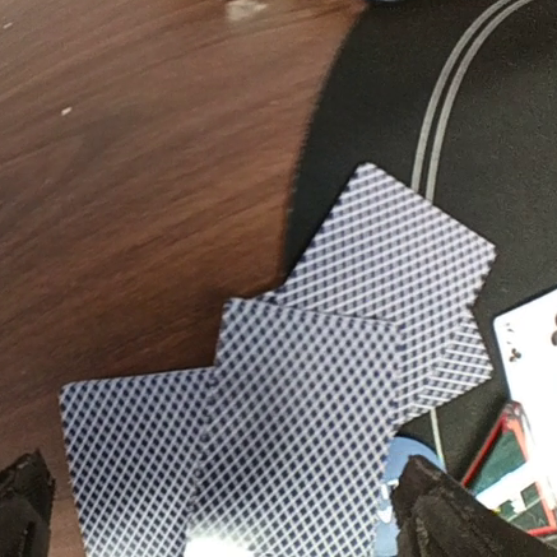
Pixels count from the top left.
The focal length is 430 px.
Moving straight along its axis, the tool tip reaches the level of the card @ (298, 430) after 4 cm.
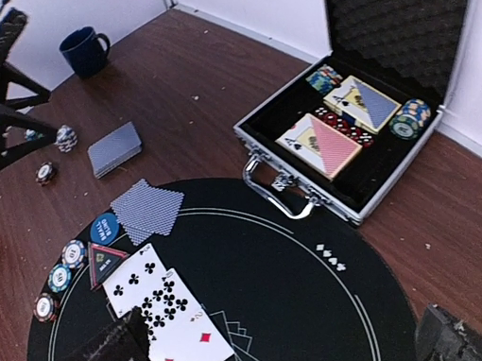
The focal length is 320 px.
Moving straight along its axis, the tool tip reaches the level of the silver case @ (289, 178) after 27 cm.
